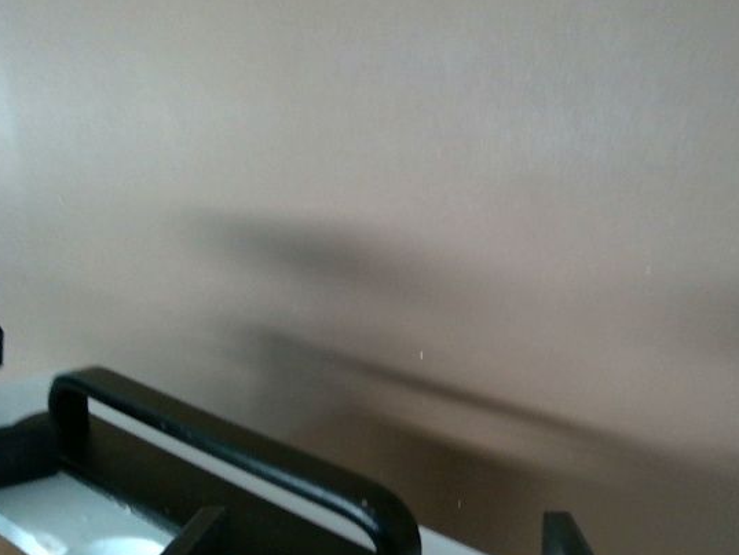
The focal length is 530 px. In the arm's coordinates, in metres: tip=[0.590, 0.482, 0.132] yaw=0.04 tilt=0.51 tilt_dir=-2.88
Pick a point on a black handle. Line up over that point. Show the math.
Black handle: pixel (322, 484)
Going straight down, the gripper lands at: (390, 522)
Offset right in the image ~ -0.017 m
Offset up in the image ~ 0.014 m
Image right, in the arm's axes = (cos(yaw), sin(yaw)) = (cos(0.04), sin(0.04)) = (0.999, 0.040)
Image up, in the arm's axes = (-sin(yaw), cos(yaw)) = (-0.040, 0.999)
Move = offset right * image right + offset up * image up = -0.017 * (0.999, 0.040) + 0.014 * (-0.040, 0.999) = (-0.018, 0.013) m
New position = tip + move = (0.590, 0.482) + (-0.018, 0.013) = (0.572, 0.495) m
Length of the move = sqrt((-0.018)**2 + 0.013**2) = 0.022 m
Lined up to begin with (within 0.02 m)? 0.022 >= 0.02, so no
